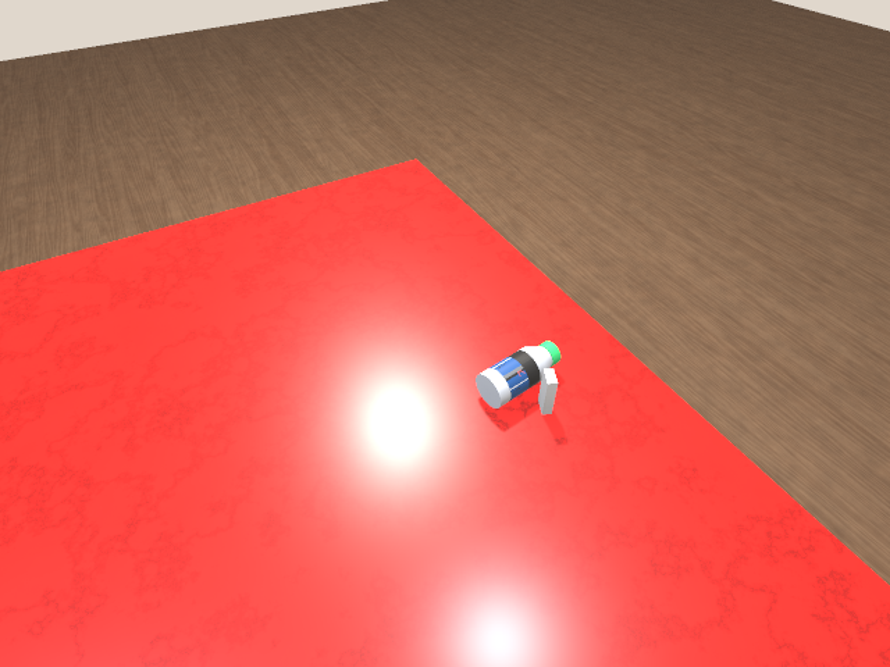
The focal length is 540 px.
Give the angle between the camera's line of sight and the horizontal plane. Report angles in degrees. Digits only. 45
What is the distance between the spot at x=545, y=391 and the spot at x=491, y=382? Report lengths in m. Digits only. 0.060
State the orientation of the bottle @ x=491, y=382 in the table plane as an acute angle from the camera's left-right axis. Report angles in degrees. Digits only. 37
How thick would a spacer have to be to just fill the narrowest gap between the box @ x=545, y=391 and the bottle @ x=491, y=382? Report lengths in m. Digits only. 0.010
